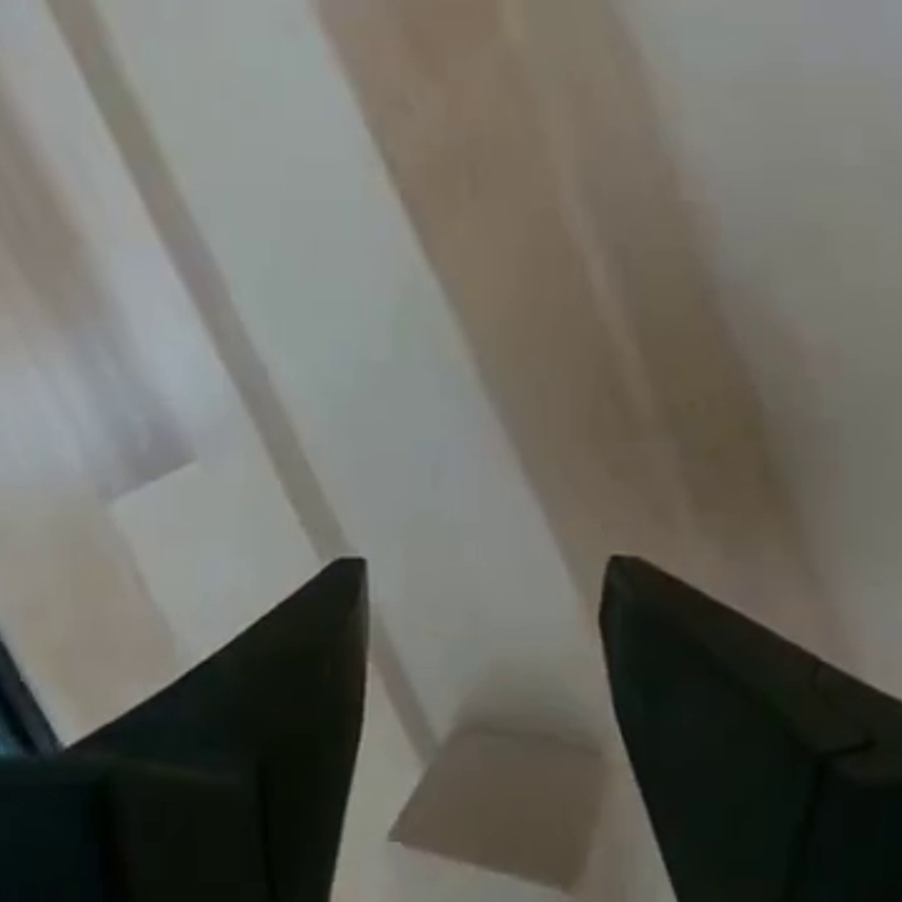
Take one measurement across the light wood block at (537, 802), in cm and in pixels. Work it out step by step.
True size: about 3.1 cm
Edge pixels: (424, 771), (601, 820)
Apparent size = sqrt((601 - 424)^2 + (820 - 771)^2) = 184 px
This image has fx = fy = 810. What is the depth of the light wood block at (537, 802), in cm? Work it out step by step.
Distance = focal length * true size / apparent size = 810 * 3.1 / 184 = 13.6 cm
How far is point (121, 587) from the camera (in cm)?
17.7
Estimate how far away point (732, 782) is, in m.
0.07
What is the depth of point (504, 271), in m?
0.12
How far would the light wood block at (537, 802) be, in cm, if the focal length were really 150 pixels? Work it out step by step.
Distance = focal length * true size / apparent size = 150 * 3.1 / 184 = 2.5 cm
